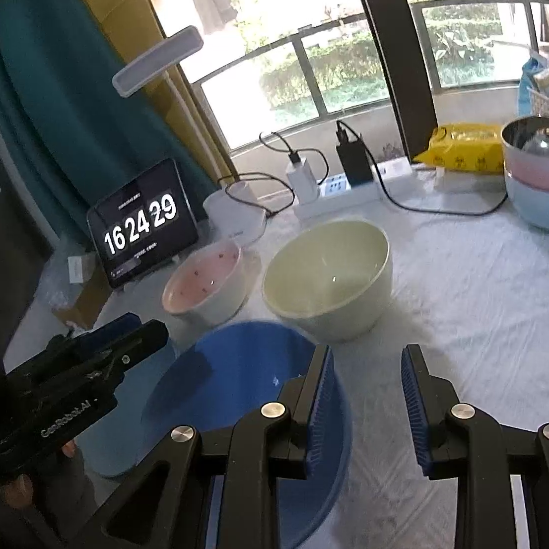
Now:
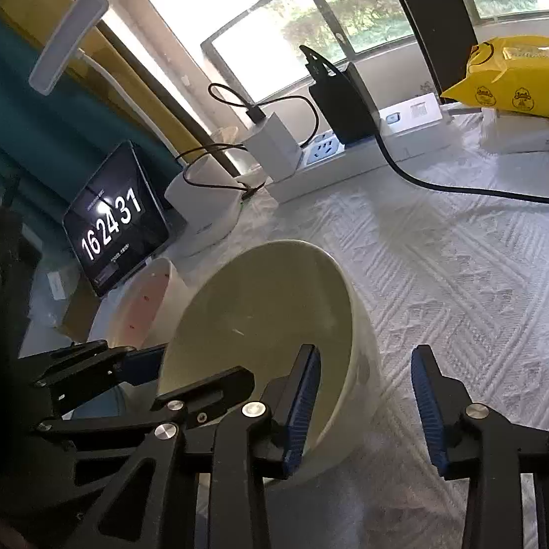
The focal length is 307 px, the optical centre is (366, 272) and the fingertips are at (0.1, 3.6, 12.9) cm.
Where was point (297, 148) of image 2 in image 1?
[316, 184]
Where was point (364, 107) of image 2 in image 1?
[367, 162]
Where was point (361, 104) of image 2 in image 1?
[365, 161]
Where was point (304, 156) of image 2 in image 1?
[321, 190]
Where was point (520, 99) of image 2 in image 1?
[458, 162]
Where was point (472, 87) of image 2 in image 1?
[432, 155]
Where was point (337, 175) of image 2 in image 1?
[344, 204]
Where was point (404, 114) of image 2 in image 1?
[388, 169]
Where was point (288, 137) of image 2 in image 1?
[312, 176]
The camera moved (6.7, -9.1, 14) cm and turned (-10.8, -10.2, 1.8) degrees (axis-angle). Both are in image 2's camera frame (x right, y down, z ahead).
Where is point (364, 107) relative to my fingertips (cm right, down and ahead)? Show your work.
In image 1: (367, 162)
Lens distortion: large, but it has little effect on this depth
With the camera's turn undone = (367, 162) rotated by (10.8, 10.2, -1.8) degrees = (420, 88)
Parallax in x = 420 − 364 = 56 px
Pixels from centre = 420 − 366 = 54 px
Depth = (focal length × move right − pixels from centre × move ahead) / parallax = (307 × 6.7 − 54 × 14) / 56 = (2056.9 − 756) / 56 = 1300.9 / 56 = 23.2 cm
Right of the camera ≈ -0.2 cm
Down from the camera ≈ -13.9 cm
From the fingertips = (right, down, depth) − fingertips = (-0.2, -13.9, 23.2) − (0.1, 3.6, 12.9) = (-0.3, -17.5, 10.3) cm
Between the fingers? no
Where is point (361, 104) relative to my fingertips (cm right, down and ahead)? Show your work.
In image 1: (365, 161)
Lens distortion: large, but it has little effect on this depth
With the camera's turn undone = (365, 161) rotated by (10.8, 10.2, -1.8) degrees = (418, 87)
Parallax in x = 418 − 361 = 57 px
Pixels from centre = 418 − 366 = 52 px
Depth = (focal length × move right − pixels from centre × move ahead) / parallax = (307 × 6.7 − 52 × 14) / 57 = (2056.9 − 728) / 57 = 1328.9 / 57 = 23.3 cm
Right of the camera ≈ -0.4 cm
Down from the camera ≈ -14.2 cm
From the fingertips = (right, down, depth) − fingertips = (-0.4, -14.2, 23.3) − (0.1, 3.6, 12.9) = (-0.5, -17.8, 10.4) cm
Between the fingers? no
